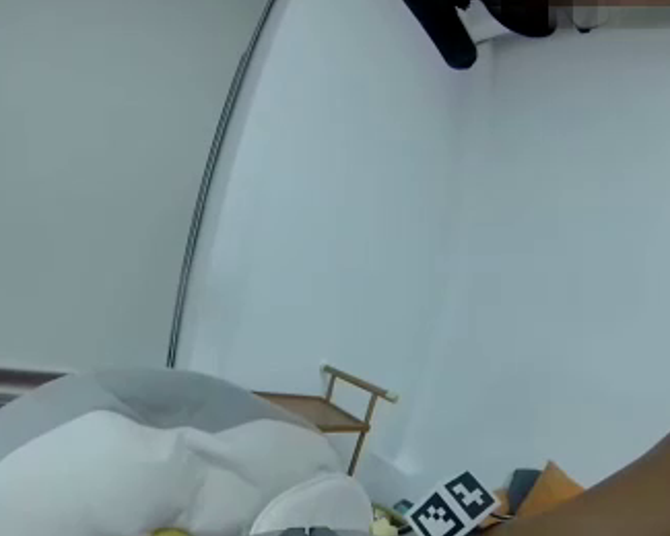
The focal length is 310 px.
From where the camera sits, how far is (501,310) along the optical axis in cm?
127.5

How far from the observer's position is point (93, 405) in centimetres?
30.3

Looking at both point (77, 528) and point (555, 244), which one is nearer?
point (77, 528)

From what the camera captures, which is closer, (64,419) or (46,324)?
(64,419)

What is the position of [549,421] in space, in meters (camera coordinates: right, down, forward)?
(0.843, 0.524, 0.975)

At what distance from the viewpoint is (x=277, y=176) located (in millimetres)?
1058

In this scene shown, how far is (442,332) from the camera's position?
144.2 cm

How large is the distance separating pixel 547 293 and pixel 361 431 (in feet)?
3.037

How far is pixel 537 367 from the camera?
108.6cm

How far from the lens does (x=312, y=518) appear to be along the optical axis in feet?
1.079

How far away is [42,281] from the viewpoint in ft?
2.518

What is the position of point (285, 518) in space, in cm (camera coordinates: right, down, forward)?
(-5.9, 31.0, 30.0)

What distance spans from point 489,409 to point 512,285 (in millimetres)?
534

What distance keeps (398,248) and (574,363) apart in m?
0.841

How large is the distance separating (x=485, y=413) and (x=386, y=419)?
45.5 centimetres

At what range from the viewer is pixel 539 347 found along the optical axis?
1112mm

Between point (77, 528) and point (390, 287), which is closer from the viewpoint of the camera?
point (77, 528)

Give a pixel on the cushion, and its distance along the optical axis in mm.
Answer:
(316,504), 345 mm
